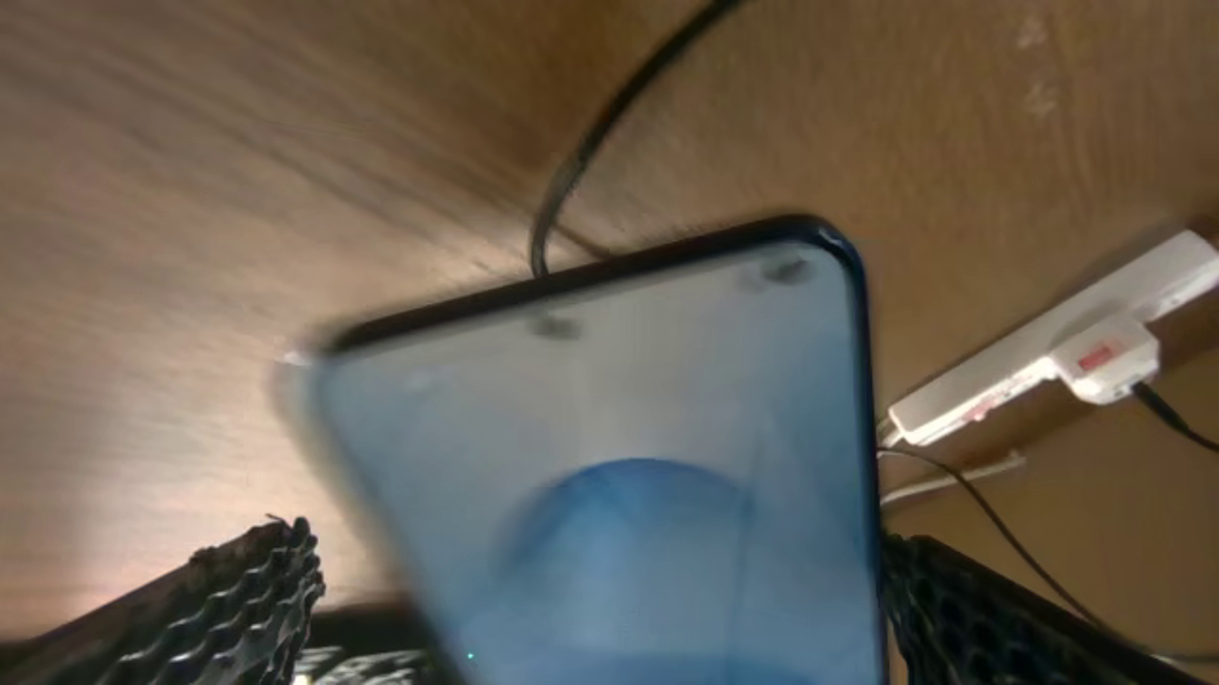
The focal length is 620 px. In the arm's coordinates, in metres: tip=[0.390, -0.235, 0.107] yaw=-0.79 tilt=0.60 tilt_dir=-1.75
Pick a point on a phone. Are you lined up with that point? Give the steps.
Phone: pixel (591, 427)
Going straight down, the gripper lands at: (604, 562)
Offset right in the picture ≈ 0.003 m
Offset up in the picture ≈ 0.023 m
Picture right, in the arm's axes = (cos(yaw), sin(yaw)) = (cos(-0.79), sin(-0.79)) = (0.704, -0.710)
Picture up, in the arm's axes = (-sin(yaw), cos(yaw)) = (0.710, 0.704)
Move = offset right · picture right + offset up · picture up = 0.003 · (0.704, -0.710) + 0.023 · (0.710, 0.704) = (0.018, 0.014) m
New position = tip + move = (0.390, -0.235) + (0.018, 0.014) = (0.408, -0.221) m
Distance to move = √(0.018² + 0.014²) = 0.023 m
Lined up (within 0.02 m)? 0.023 ≥ 0.02, so no
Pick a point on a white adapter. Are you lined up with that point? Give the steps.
White adapter: pixel (1086, 343)
Going straight down, the gripper lands at: (604, 562)
Offset right in the picture ≈ 0.343 m
Offset up in the picture ≈ -0.201 m, after correcting for the viewing angle (in raw pixels, the point is above the landing spot)
Picture right, in the arm's axes = (cos(yaw), sin(yaw)) = (cos(-0.79), sin(-0.79)) = (0.704, -0.710)
Picture up, in the arm's axes = (-sin(yaw), cos(yaw)) = (0.710, 0.704)
Move = offset right · picture right + offset up · picture up = 0.343 · (0.704, -0.710) + (-0.201) · (0.710, 0.704) = (0.099, -0.385) m
New position = tip + move = (0.390, -0.235) + (0.099, -0.385) = (0.489, -0.620) m
Distance to move = √(0.099² + (-0.385)²) = 0.398 m
Lined up (within 0.02 m)? 0.398 ≥ 0.02, so no
